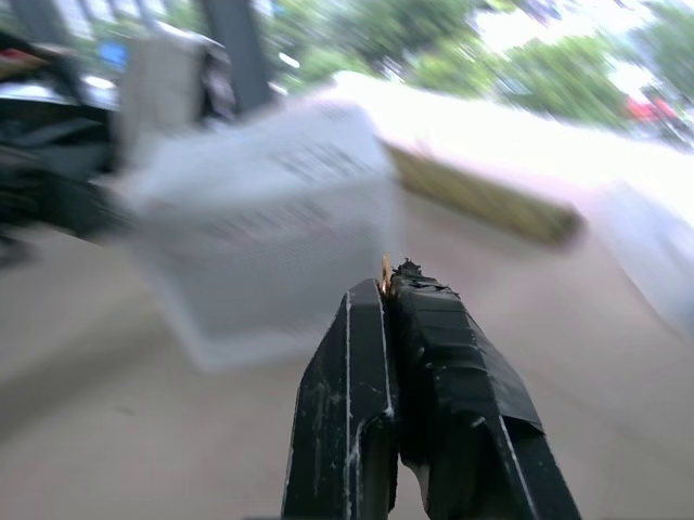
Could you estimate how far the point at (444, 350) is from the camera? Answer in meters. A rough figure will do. 0.06 m
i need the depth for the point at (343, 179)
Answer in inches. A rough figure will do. 10 in
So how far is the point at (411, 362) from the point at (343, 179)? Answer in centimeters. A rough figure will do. 20 cm
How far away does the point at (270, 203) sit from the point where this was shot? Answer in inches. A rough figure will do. 10 in
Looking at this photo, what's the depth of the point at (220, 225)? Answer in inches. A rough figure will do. 10 in
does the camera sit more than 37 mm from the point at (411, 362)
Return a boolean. true
